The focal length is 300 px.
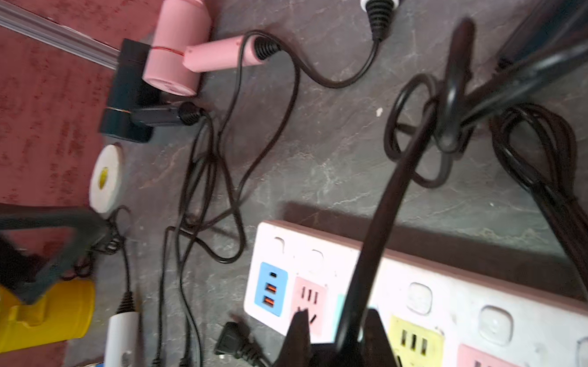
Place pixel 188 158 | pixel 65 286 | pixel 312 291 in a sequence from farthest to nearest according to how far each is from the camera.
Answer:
pixel 65 286, pixel 188 158, pixel 312 291

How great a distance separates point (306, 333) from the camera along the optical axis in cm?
8.0

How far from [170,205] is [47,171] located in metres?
0.394

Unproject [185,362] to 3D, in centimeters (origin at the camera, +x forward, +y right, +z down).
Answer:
(37.1, -11.8, 18.7)

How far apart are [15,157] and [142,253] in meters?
0.372

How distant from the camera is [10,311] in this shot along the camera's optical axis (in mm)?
511

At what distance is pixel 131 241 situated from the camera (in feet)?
1.749

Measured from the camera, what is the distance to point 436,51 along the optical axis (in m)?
0.215

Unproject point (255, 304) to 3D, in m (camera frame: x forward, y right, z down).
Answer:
(0.273, -0.031, 0.097)

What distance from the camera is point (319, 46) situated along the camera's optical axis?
30.4 centimetres

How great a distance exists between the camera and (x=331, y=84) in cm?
27.9

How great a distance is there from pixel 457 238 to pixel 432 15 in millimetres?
167

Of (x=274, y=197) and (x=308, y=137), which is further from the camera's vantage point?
(x=274, y=197)

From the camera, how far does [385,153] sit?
235 mm

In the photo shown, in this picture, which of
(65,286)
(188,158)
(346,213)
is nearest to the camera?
(346,213)

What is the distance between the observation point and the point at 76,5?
0.629 metres

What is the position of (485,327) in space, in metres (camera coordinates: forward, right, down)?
(0.149, 0.102, 0.072)

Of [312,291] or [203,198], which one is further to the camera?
[203,198]

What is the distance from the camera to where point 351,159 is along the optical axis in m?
0.258

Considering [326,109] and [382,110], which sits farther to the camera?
[326,109]

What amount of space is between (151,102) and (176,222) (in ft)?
0.694

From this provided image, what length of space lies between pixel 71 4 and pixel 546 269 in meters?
0.831

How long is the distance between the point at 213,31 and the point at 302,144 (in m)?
0.274
